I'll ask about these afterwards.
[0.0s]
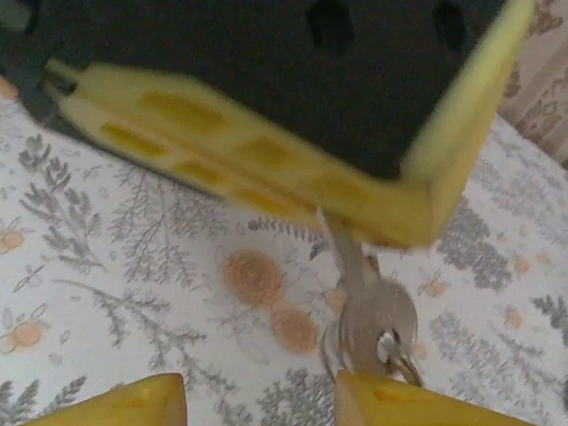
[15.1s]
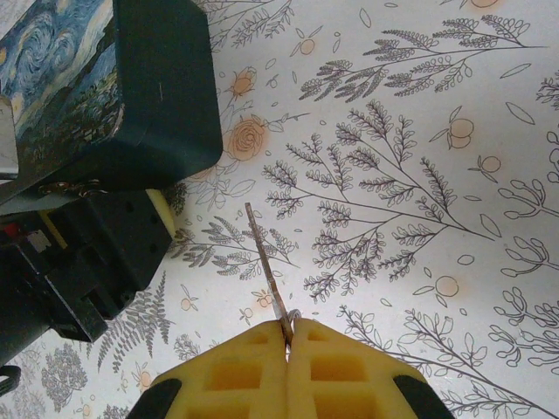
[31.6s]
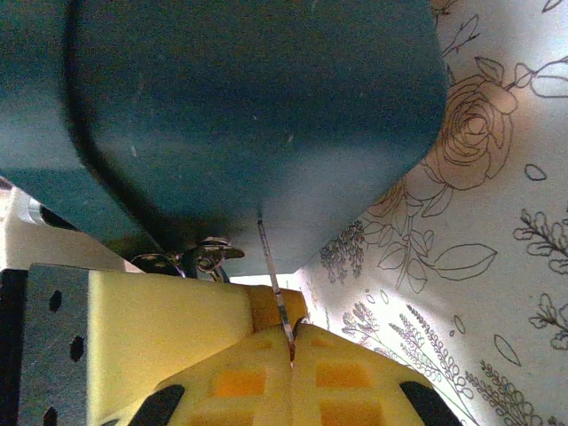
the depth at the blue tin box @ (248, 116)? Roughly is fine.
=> 6cm
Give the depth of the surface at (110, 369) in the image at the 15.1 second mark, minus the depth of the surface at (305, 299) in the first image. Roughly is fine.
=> -5cm
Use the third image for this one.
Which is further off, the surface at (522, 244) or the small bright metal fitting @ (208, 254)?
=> The small bright metal fitting @ (208, 254)
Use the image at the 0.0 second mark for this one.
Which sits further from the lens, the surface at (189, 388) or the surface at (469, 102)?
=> The surface at (189, 388)
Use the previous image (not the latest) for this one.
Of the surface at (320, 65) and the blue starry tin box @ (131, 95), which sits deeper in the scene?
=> The surface at (320, 65)
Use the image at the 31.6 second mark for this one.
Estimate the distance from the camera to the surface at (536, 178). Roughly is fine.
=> 6cm
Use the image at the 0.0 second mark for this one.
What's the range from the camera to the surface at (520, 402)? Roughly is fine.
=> 32cm
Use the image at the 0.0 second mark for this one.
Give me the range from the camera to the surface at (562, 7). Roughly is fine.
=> 50cm
